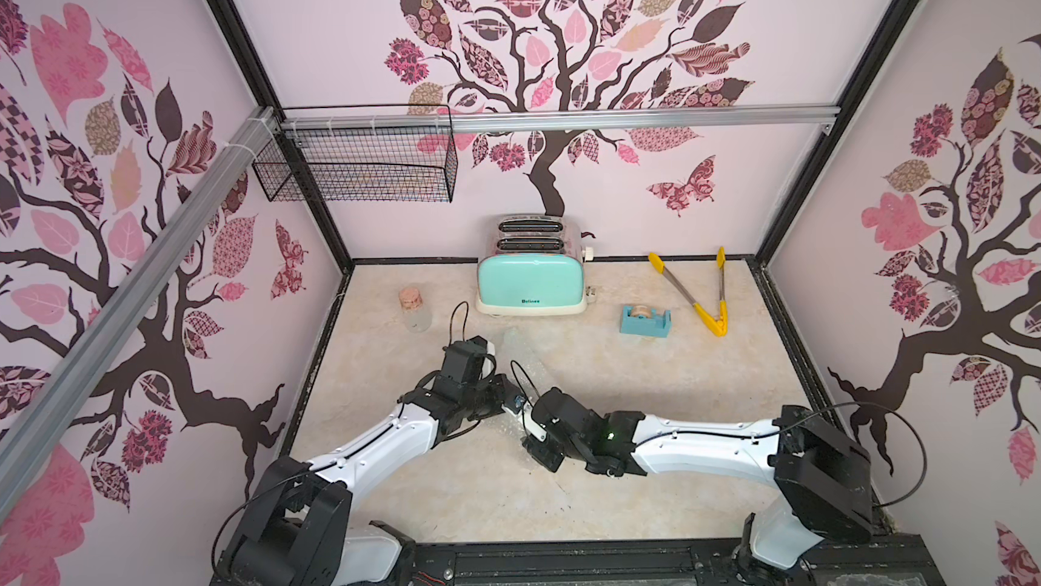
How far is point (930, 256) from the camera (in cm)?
75.3
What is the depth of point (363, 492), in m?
0.495
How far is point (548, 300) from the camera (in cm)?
107.1
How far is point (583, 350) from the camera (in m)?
1.039
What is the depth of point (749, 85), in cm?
91.8
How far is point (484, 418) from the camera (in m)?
0.799
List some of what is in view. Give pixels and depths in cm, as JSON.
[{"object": "black wire basket", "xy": [304, 158], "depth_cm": 100.4}, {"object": "mint green toaster", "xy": [536, 266], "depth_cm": 99.1}, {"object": "yellow metal kitchen tongs", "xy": [719, 325], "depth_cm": 106.2}, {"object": "small pink lidded jar", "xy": [417, 318], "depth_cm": 106.8}]
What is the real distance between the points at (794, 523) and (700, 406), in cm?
45.3
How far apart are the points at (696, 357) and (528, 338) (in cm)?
40.2
